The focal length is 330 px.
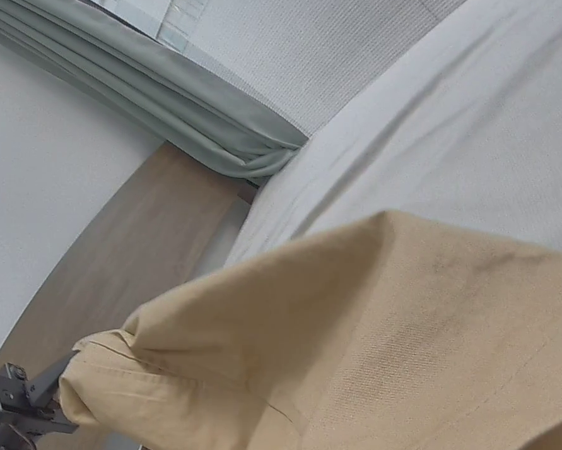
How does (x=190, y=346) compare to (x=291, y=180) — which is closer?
(x=190, y=346)

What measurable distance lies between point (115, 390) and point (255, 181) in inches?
52.16

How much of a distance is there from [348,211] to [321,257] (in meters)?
0.353

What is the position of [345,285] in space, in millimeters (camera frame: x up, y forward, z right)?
(-31, 166, 34)

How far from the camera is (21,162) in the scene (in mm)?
1063

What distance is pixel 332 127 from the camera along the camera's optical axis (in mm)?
1087

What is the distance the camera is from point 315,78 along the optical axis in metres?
1.253

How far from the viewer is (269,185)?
4.388 ft

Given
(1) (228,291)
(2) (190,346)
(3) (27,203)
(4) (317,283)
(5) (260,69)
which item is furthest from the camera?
(5) (260,69)

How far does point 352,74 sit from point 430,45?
0.463 metres

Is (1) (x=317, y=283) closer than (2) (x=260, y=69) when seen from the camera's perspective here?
Yes

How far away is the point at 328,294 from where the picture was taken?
17.1 centimetres

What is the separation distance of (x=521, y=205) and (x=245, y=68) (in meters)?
1.299

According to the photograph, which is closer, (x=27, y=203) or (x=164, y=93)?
(x=27, y=203)

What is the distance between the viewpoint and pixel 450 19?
779 mm

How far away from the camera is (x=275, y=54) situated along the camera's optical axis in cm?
124.4

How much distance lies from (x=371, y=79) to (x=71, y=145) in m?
1.177

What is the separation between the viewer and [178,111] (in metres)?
1.285

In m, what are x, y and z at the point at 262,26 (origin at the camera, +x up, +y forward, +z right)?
(0.755, 1.183, -0.080)

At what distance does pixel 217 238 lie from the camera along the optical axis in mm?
1365

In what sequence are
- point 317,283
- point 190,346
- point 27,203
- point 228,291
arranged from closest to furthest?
point 317,283, point 228,291, point 190,346, point 27,203

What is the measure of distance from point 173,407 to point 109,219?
104.0cm

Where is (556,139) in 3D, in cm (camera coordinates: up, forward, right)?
(8.4, 22.2, 22.7)
